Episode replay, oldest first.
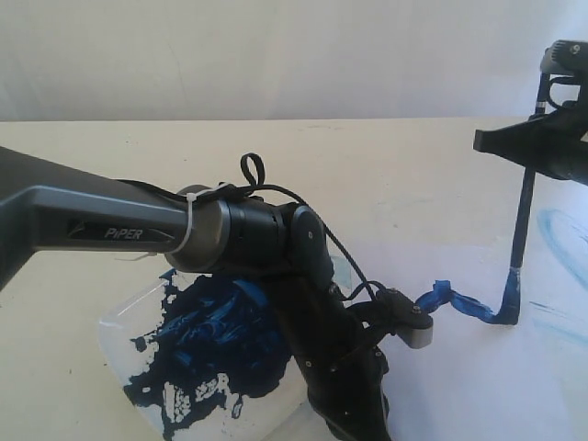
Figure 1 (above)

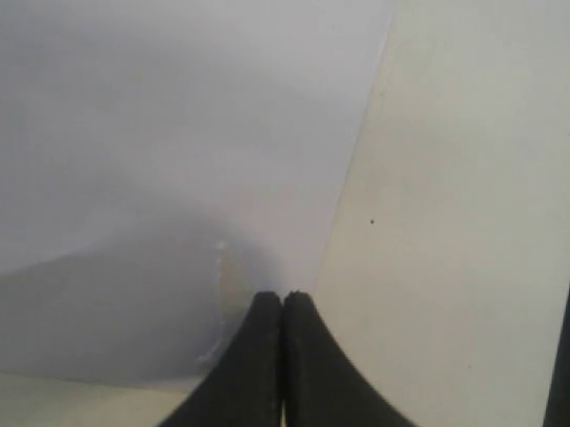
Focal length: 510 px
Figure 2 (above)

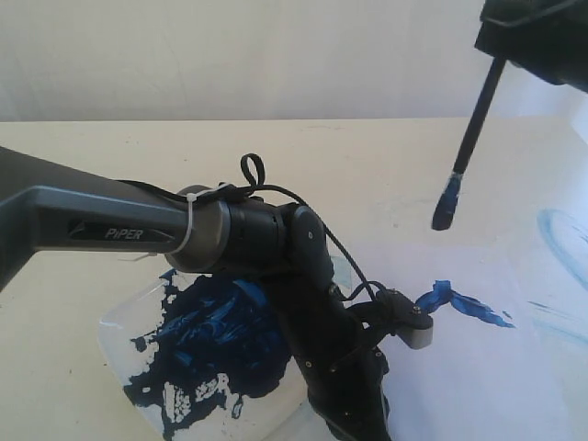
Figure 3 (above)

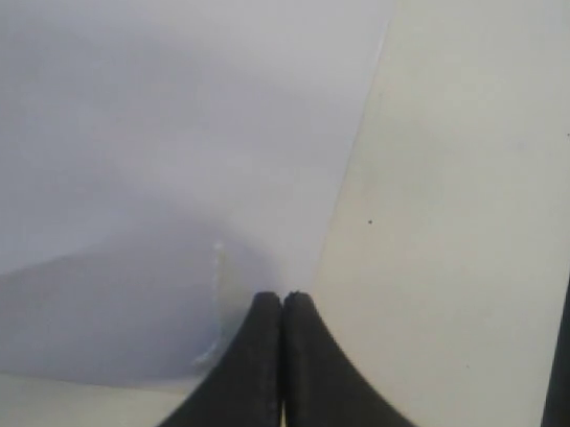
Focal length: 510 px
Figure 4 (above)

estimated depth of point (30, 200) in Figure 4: 100 millimetres
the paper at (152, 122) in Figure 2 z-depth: 109 millimetres
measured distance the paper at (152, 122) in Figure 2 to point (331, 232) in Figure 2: 52 millimetres
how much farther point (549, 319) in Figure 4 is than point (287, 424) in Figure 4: 80 millimetres
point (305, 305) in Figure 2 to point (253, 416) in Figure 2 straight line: 40 millimetres
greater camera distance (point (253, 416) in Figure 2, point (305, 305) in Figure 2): point (305, 305) in Figure 2
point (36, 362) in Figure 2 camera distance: 103 millimetres
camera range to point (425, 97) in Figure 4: 144 millimetres
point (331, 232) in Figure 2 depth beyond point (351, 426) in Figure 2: 63 millimetres
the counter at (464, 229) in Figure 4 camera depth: 155 millimetres
